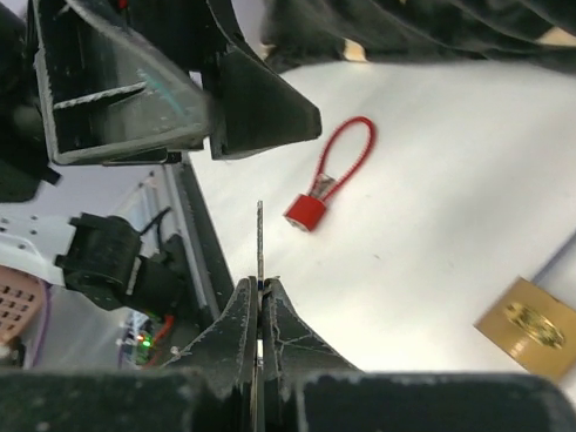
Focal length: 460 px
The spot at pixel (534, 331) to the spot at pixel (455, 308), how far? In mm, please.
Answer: 61
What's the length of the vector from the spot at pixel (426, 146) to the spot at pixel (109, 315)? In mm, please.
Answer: 495
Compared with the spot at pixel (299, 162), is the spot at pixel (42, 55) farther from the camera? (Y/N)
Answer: N.
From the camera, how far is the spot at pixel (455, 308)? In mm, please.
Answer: 335
